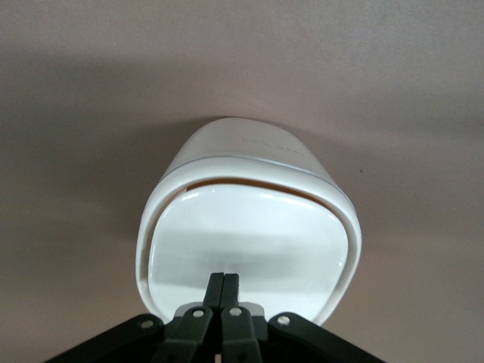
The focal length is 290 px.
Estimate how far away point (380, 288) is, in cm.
35.4
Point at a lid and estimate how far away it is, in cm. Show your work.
Position in the image: (277, 238)
Opposite edges: (149, 252), (347, 251)
Size in pixels = sqrt((347 - 149)**2 + (252 - 251)**2) = 198 px
Actual size ~ 10.8 cm
Depth = focal length * actual size / size in pixels = 290 * 10.8 / 198 = 15.8 cm
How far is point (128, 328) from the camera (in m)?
0.099
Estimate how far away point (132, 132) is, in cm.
26.8
